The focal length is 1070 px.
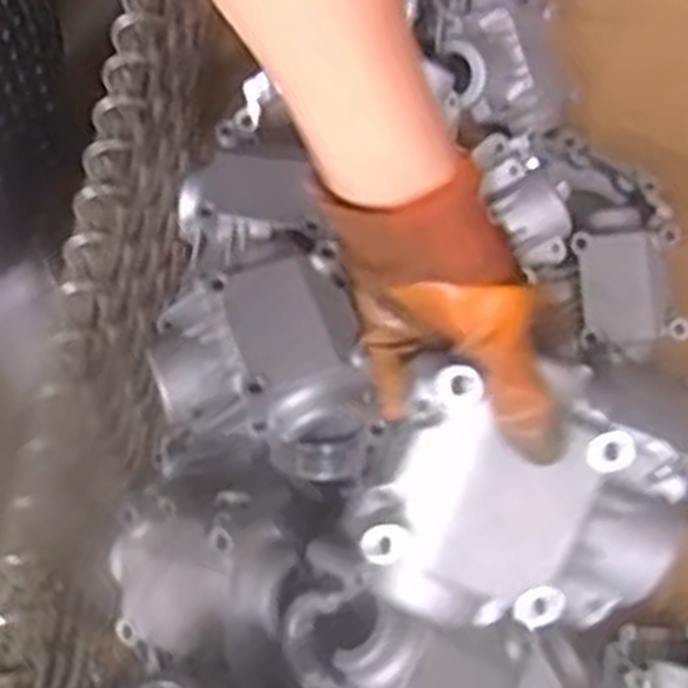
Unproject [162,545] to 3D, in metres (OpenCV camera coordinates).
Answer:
(-0.118, 0.129, 0.687)

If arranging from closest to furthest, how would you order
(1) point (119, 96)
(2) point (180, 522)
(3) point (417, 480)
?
(3) point (417, 480) → (1) point (119, 96) → (2) point (180, 522)

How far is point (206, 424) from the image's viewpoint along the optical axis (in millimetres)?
713

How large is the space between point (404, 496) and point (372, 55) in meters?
0.208

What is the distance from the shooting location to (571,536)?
0.503m

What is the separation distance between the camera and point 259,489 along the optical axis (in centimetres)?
74.2

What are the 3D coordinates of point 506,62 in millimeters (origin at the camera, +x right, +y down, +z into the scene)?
(140, -244, 930)

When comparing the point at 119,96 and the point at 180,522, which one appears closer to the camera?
the point at 119,96

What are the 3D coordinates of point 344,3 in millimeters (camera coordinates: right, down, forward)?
(0, -127, 395)

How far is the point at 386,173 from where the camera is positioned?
1.459ft

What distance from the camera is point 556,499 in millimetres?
500

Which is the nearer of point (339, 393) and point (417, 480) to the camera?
point (417, 480)

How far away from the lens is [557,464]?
1.629ft

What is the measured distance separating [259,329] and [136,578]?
18.4 centimetres

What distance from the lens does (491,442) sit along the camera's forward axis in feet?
1.623

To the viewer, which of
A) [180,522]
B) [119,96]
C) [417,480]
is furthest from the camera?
[180,522]

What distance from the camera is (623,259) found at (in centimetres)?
91.7

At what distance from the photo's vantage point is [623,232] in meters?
0.930

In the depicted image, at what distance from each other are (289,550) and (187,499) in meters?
0.077

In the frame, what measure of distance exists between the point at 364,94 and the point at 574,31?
727 mm

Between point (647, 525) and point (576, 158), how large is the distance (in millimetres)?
505

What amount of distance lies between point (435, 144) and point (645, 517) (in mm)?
218
